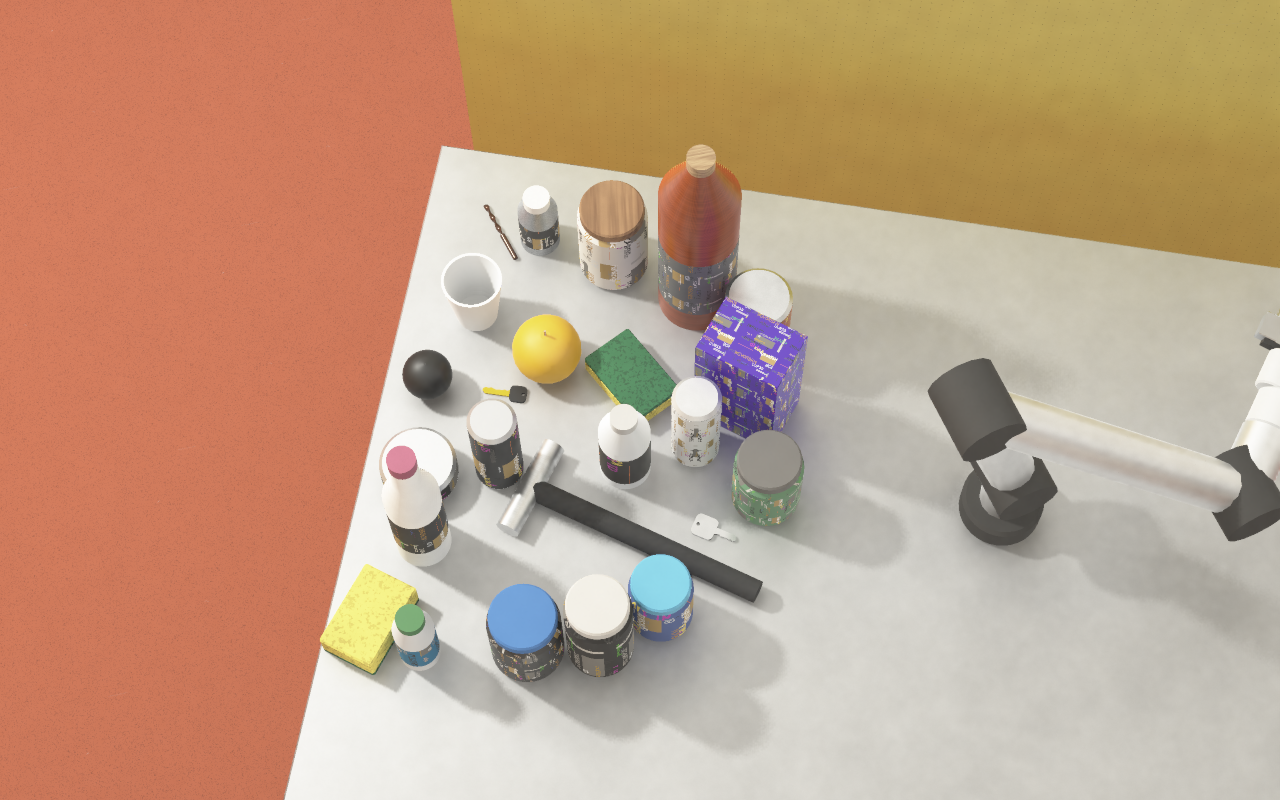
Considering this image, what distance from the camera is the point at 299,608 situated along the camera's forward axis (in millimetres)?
3072

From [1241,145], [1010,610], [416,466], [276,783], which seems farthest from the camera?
[276,783]

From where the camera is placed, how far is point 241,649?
304.9cm

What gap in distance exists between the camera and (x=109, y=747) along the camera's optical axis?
2993mm

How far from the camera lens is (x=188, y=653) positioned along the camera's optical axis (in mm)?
3047

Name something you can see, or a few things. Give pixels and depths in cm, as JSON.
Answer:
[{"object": "bottle", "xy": [697, 238], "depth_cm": 227.8}, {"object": "sponge", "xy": [631, 375], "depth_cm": 242.7}]

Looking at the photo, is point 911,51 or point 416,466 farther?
point 911,51

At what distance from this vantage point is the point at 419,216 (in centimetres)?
332.6

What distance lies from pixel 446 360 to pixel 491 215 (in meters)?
0.210

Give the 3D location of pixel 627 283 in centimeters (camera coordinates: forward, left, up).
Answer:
(248.6, 1.4, 13.2)

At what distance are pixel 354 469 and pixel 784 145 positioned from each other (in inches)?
33.28

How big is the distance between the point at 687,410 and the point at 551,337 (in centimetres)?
19.8

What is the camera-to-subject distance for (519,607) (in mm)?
2232

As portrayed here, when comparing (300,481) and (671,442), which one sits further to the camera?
(300,481)

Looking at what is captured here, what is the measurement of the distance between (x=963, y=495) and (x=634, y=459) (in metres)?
0.358

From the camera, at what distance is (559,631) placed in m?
2.242

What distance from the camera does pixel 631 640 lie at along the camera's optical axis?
2268mm

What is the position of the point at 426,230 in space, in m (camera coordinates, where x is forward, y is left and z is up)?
(2.534, 0.247, 0.196)
